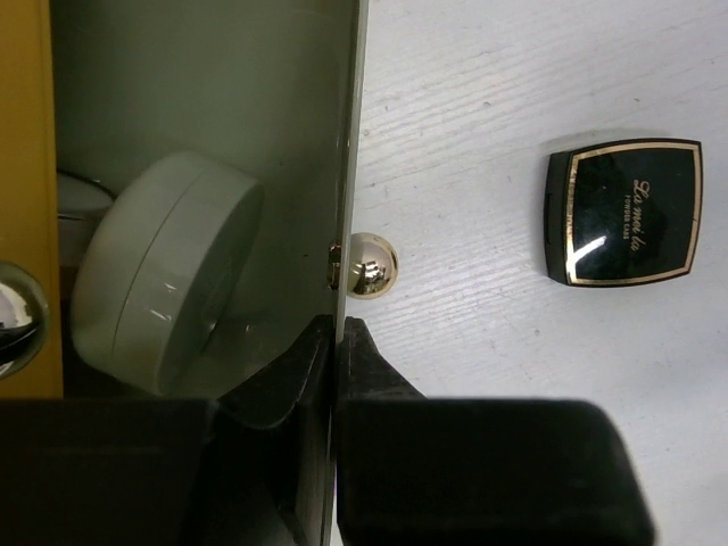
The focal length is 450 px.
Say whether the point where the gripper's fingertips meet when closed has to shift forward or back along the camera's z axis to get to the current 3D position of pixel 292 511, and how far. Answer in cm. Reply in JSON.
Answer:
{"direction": "back", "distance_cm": 8.0}

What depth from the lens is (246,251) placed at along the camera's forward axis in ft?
0.60

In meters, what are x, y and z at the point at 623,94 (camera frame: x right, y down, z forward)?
(0.126, -0.086, 0.208)

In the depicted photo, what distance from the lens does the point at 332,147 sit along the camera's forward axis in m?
0.19

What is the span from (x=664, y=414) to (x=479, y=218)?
0.517ft

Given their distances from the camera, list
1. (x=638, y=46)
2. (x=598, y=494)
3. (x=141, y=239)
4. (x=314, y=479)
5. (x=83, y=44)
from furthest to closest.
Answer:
1. (x=638, y=46)
2. (x=83, y=44)
3. (x=141, y=239)
4. (x=314, y=479)
5. (x=598, y=494)

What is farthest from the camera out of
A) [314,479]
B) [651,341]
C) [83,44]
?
[651,341]

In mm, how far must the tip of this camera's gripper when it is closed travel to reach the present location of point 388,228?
78

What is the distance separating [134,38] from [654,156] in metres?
0.22

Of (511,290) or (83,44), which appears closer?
(83,44)

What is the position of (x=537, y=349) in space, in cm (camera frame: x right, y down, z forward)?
(9.5, 3.8, 23.2)

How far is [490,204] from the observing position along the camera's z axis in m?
0.21

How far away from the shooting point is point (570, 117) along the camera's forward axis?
20.8 centimetres

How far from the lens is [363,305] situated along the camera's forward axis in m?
0.22

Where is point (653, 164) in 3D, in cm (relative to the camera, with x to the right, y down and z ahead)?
(13.3, -5.0, 19.7)

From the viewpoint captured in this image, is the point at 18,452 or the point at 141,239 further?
the point at 141,239

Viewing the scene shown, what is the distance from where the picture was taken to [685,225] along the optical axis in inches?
8.05

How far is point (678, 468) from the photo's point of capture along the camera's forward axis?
0.837 ft

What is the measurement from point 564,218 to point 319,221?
0.11 meters

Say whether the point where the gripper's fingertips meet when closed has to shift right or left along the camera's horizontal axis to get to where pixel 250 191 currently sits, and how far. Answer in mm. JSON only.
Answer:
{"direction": "left", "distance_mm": 30}

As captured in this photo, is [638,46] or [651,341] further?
[651,341]

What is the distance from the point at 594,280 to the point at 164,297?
18.4 centimetres

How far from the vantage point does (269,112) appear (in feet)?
0.61

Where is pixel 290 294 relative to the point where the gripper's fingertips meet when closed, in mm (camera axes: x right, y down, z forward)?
(-23, -9, 49)

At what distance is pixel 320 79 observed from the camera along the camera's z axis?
0.19 m
